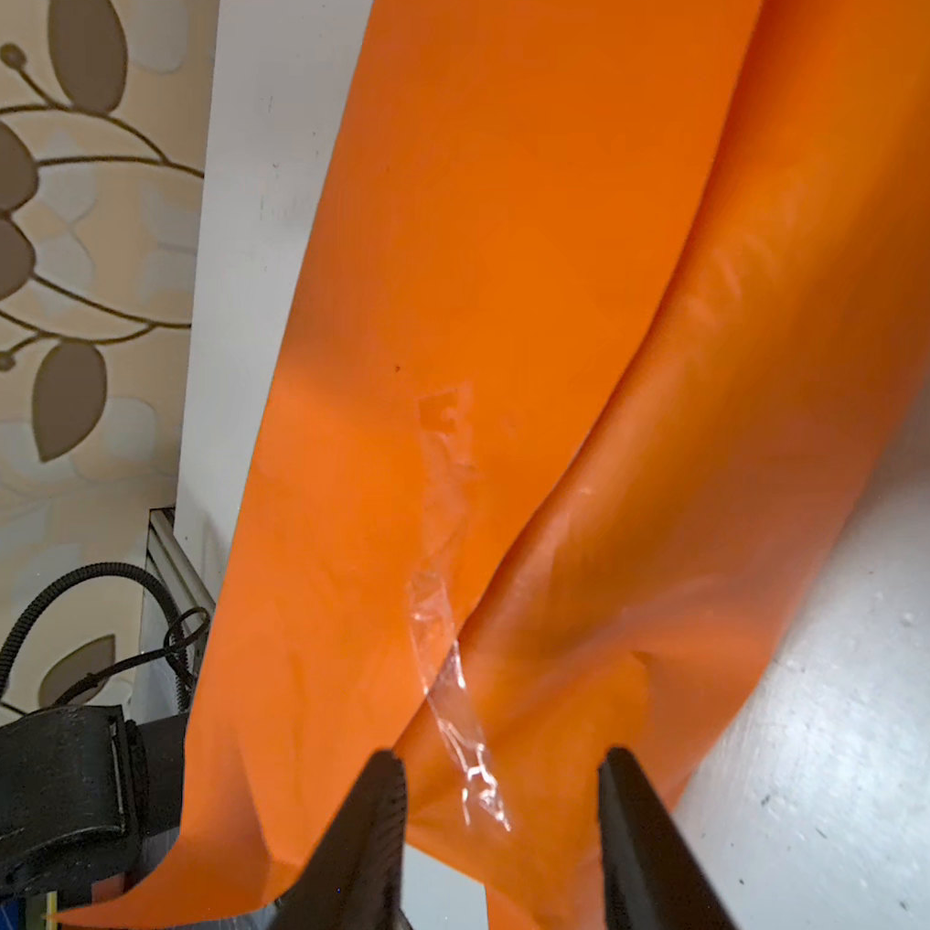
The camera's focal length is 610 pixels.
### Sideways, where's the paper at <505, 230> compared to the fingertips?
0.1in right

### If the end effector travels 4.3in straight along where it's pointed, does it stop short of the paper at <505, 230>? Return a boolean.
False

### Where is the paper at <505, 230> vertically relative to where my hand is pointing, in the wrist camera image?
2.6in up

